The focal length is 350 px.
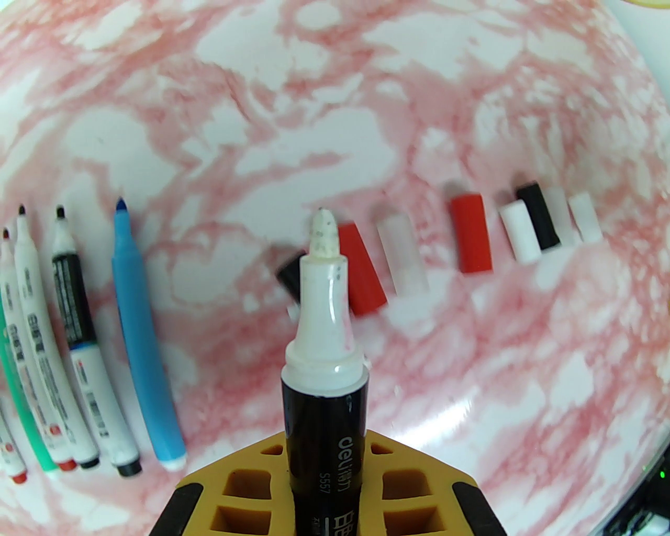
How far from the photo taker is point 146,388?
0.128 meters

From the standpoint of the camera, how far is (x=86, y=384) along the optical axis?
4.76 inches

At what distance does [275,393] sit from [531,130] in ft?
0.692

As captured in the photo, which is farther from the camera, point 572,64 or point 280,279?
point 572,64

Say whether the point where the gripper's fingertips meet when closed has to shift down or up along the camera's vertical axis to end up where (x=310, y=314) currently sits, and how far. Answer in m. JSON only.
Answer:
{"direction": "up", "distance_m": 0.039}

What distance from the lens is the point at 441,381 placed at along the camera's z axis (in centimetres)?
16.0

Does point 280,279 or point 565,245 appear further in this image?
point 565,245

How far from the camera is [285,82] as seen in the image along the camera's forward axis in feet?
0.525

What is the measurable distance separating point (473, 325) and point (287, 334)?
0.091 metres

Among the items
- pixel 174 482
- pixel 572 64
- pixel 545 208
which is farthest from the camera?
pixel 572 64

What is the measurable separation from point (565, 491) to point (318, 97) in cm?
31.0

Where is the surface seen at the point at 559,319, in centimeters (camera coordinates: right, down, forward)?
(14.0, 3.0, 17.4)

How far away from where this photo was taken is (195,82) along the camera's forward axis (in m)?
0.153

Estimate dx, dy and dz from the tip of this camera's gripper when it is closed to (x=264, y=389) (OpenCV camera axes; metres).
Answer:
(-0.021, 0.007, 0.056)

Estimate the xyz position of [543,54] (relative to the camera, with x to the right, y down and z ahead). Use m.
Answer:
(0.171, -0.169, 0.193)

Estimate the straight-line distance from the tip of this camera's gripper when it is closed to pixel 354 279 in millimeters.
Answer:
69

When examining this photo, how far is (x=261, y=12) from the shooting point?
0.162m

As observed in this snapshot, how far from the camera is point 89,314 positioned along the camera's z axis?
132 millimetres

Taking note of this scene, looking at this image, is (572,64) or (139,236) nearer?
(139,236)

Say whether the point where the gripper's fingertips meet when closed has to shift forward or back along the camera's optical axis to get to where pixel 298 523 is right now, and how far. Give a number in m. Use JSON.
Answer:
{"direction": "back", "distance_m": 0.035}

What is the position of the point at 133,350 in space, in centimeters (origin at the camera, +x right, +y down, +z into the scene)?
(-8.0, 3.4, 12.8)

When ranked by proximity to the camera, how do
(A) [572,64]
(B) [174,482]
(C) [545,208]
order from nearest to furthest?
(B) [174,482] → (C) [545,208] → (A) [572,64]

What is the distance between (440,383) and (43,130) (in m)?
0.260

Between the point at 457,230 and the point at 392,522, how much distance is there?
13.4cm

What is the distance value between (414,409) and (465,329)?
0.152ft

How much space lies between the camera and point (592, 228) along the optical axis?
174 mm

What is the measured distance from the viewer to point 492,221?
0.170 m
